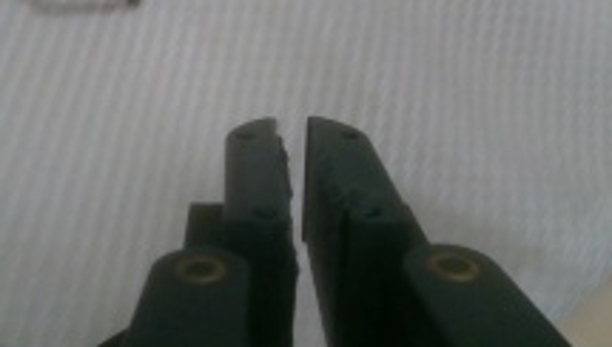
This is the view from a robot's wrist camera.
what is distance of the spot at pixel <343, 186> to the camera
Report lengths in mm. 80 mm
what is distance of the spot at pixel <371, 251> to the camera
Report lengths in mm. 74 mm
what is distance of the spot at pixel <488, 243> to the camera
Report lengths in mm. 155 mm
what is distance of the spot at pixel <72, 200> to the camera
Report lengths in mm. 137 mm
what is distance of the spot at pixel <55, 302> to the camera
Report lengths in mm. 119 mm
what is distance of the spot at pixel <206, 15> to the camera
Report lengths in mm. 150 mm
From this vantage point, how far off is the spot at pixel <175, 223>? Report lengths in mm. 131 mm
